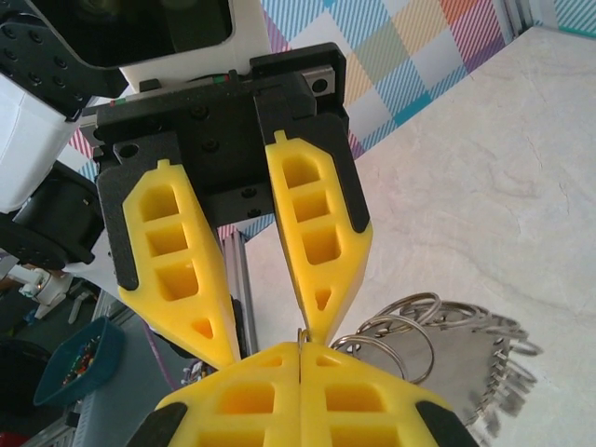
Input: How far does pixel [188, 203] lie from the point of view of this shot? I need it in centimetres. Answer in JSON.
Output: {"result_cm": 11.1}
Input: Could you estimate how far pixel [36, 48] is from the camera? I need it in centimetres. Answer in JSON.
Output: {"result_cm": 18.7}
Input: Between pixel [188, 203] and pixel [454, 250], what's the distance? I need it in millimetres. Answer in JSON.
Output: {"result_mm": 462}
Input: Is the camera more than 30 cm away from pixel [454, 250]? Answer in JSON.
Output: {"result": true}
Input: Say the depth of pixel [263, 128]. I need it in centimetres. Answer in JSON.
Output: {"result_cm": 11.8}
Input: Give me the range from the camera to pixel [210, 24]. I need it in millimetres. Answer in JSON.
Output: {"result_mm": 102}
